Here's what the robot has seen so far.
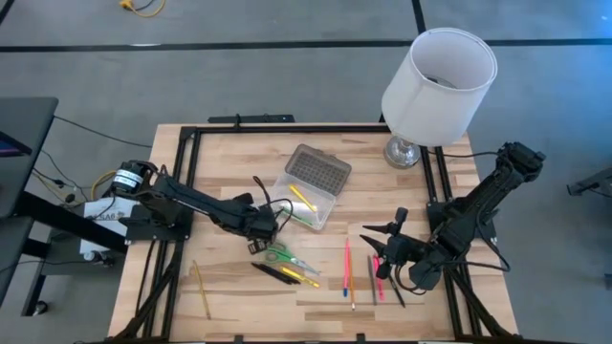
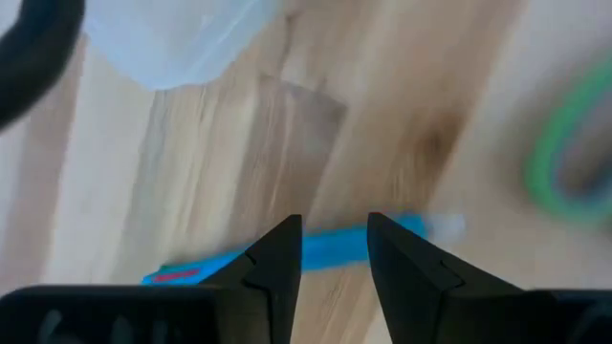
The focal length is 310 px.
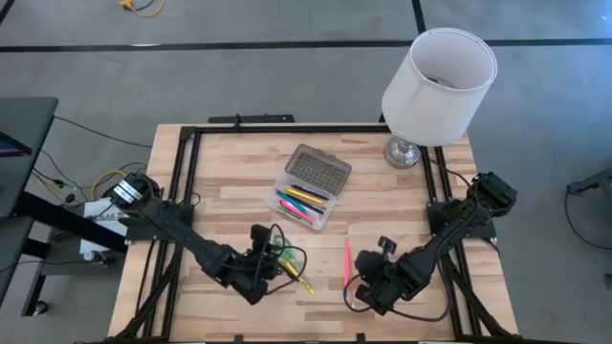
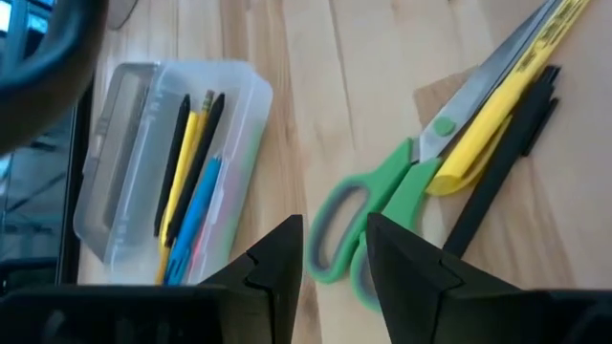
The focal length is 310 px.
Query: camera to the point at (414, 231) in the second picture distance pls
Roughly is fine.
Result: The point at (414, 231) in the second picture sits 13 centimeters from the camera.
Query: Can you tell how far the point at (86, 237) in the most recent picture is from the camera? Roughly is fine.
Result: Measured from the camera, the point at (86, 237) in the most recent picture is 36 centimeters away.
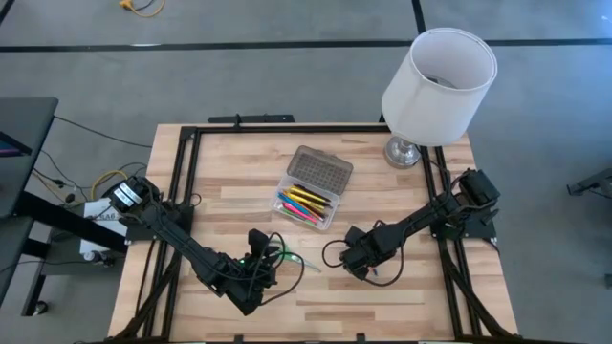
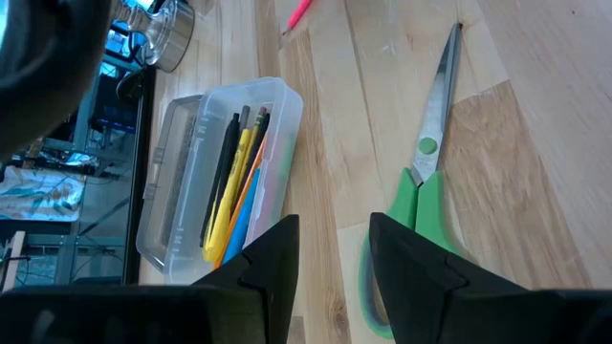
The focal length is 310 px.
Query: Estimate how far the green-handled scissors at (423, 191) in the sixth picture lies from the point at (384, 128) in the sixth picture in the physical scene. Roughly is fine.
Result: The distance of the point at (384, 128) in the sixth picture from the green-handled scissors at (423, 191) in the sixth picture is about 6 centimeters.
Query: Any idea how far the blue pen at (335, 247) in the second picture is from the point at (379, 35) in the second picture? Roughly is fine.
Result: A straight line from the blue pen at (335, 247) in the second picture to the point at (379, 35) in the second picture would be 9 centimeters long.
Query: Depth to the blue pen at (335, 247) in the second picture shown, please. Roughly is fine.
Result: Along the camera's viewing axis, the blue pen at (335, 247) in the second picture shown is 14 centimeters out.
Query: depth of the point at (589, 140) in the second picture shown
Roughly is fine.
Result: The distance from the camera to the point at (589, 140) in the second picture shown is 11 centimeters.
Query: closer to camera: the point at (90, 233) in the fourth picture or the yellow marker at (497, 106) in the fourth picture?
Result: Looking at the point at (90, 233) in the fourth picture and the yellow marker at (497, 106) in the fourth picture, what sits nearer the lens is the yellow marker at (497, 106) in the fourth picture.
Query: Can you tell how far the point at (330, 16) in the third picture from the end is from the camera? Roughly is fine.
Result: The point at (330, 16) in the third picture from the end sits 23 centimeters from the camera.
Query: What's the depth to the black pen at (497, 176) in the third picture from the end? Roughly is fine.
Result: Measured from the camera, the black pen at (497, 176) in the third picture from the end is 15 centimeters away.
